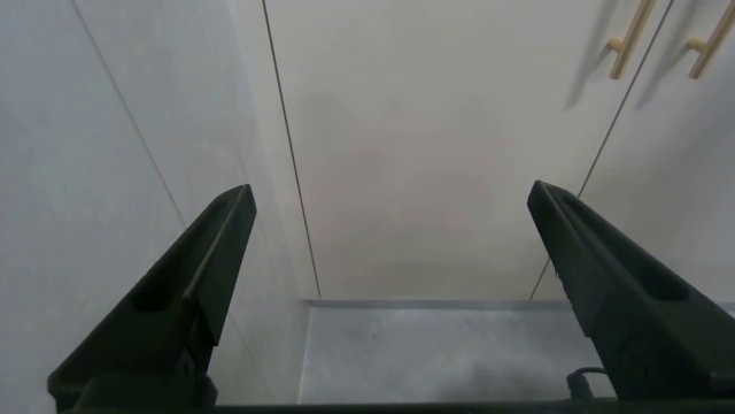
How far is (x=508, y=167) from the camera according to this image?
49.5 centimetres

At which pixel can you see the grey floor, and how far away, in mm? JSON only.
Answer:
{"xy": [436, 344], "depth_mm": 708}

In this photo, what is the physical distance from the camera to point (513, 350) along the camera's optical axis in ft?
2.298

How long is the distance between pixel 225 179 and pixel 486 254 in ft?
1.346

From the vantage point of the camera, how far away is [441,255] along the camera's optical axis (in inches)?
23.95

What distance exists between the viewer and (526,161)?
48.8cm

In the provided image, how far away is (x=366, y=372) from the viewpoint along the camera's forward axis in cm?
67.8

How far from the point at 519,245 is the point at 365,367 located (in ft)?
1.151

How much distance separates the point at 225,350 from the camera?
394mm

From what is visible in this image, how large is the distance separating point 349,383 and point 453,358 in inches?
7.72

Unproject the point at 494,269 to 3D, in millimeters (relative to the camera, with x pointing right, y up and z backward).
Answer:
(213, -95, -617)

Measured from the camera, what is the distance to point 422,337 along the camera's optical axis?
71.7 cm

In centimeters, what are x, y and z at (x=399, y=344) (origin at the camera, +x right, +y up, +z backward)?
(6.2, -25.2, -70.9)

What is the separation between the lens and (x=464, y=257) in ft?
1.971

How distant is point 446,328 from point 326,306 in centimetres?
24.3

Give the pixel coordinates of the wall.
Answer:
[103,150]
